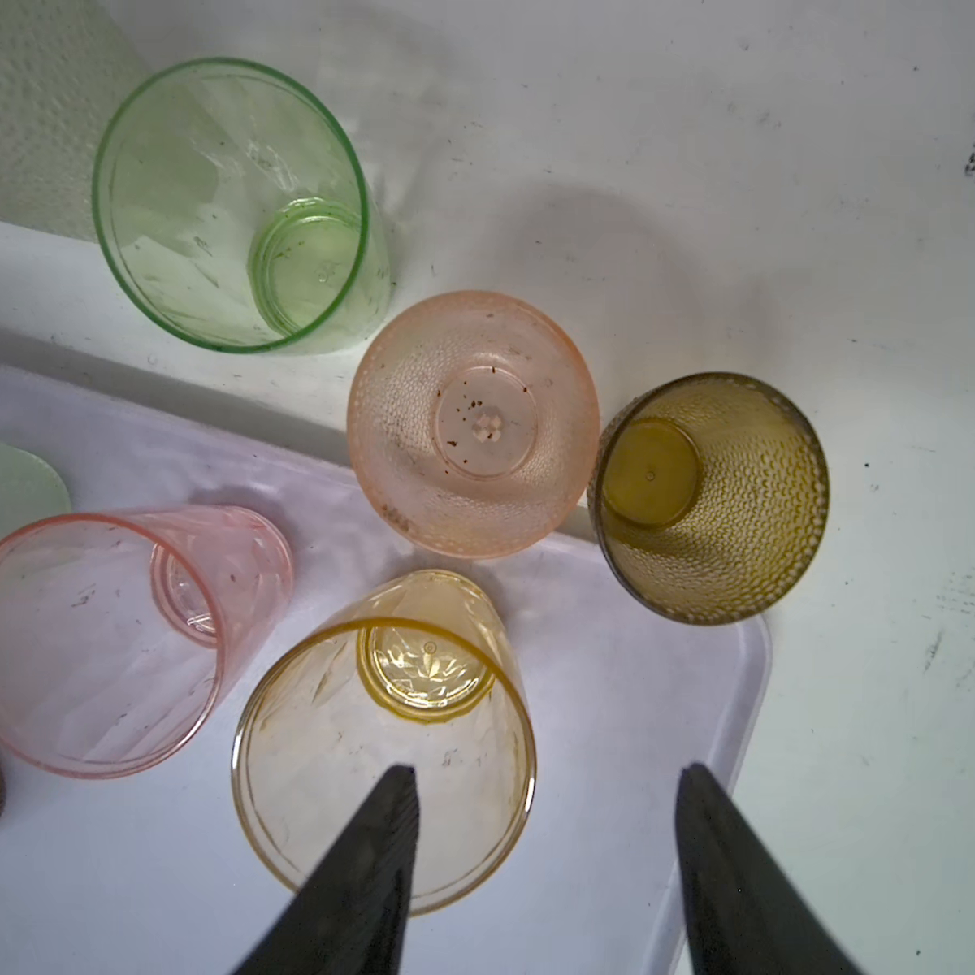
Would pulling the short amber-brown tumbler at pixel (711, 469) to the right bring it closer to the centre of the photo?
No.
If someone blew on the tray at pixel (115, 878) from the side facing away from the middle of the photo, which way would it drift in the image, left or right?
Right.
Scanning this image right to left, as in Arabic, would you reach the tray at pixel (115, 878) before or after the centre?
After.
